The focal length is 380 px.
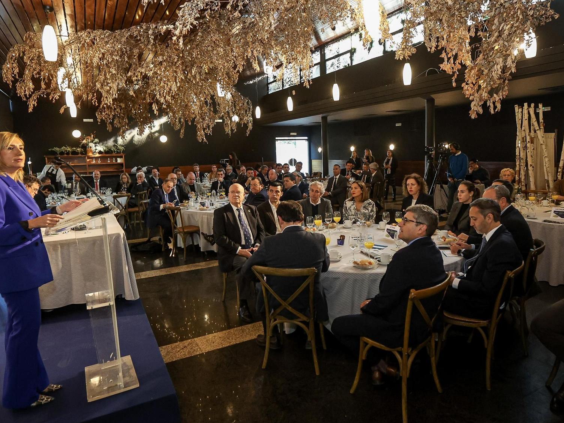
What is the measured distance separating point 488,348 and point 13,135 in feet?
11.0

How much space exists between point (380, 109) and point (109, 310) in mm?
12632

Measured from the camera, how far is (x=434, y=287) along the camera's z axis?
2243mm

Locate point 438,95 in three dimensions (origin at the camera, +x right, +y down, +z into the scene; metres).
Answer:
(4.36, -3.23, 10.45)

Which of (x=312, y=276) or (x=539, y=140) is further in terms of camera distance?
(x=539, y=140)

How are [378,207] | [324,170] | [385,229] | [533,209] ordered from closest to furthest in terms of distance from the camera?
1. [385,229]
2. [533,209]
3. [378,207]
4. [324,170]

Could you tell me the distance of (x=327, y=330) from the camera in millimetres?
3609

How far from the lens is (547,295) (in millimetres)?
4242

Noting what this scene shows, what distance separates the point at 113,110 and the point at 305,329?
19.7ft

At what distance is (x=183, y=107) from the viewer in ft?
20.2

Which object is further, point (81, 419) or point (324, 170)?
point (324, 170)

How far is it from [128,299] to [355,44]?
13547 millimetres

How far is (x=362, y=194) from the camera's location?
4.84 metres

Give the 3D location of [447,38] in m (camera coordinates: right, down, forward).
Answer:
(1.20, -1.25, 2.71)

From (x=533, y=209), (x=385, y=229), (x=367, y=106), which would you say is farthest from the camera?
(x=367, y=106)

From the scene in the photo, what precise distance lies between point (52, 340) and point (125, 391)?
128cm

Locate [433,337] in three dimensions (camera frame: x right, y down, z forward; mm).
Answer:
(1057, 873, 2626)

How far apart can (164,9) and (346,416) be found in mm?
4912

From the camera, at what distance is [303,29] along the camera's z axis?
4174 mm

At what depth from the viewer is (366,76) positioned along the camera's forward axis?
1407 cm

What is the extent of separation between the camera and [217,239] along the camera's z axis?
13.6 ft

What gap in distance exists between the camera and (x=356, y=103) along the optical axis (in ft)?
42.3

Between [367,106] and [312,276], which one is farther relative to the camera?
[367,106]
